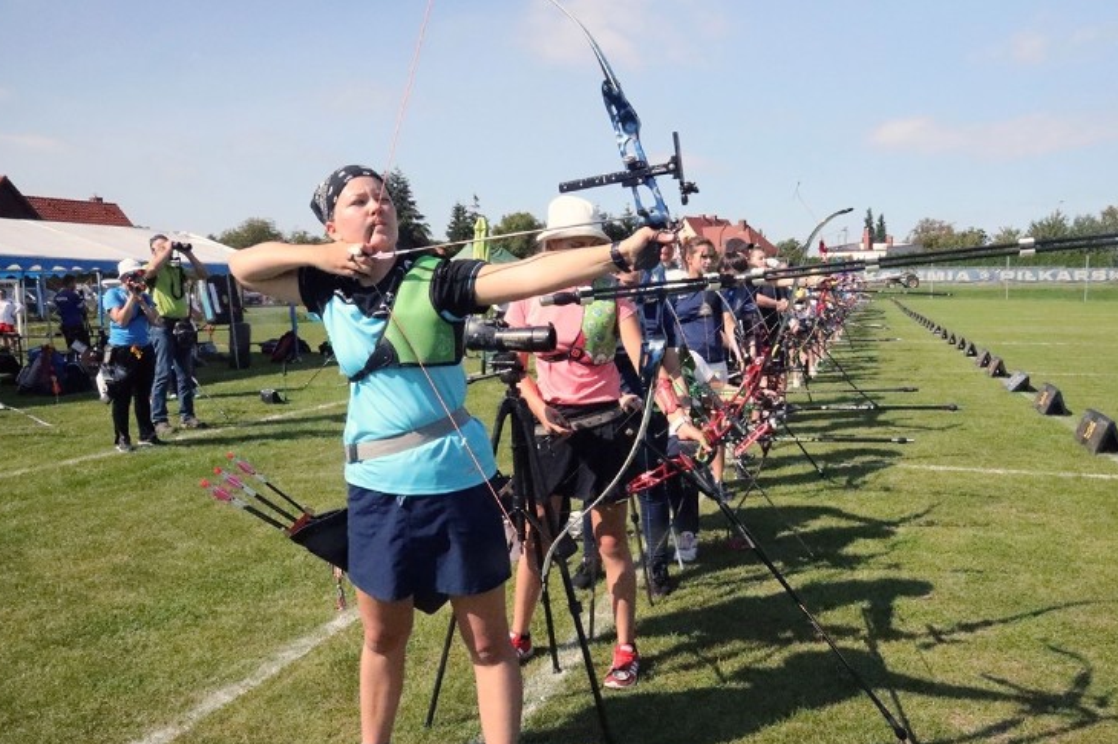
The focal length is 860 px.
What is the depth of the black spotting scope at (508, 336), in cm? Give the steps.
Edges: (464, 333), (555, 342)
Physical span ≈ 24.7 cm
Apparent span = sqrt((555 - 464)^2 + (342 - 333)^2) = 91 px
Distance from the camera = focal length * physical span / apparent span = 860 * 24.7 / 91 = 233.4 cm
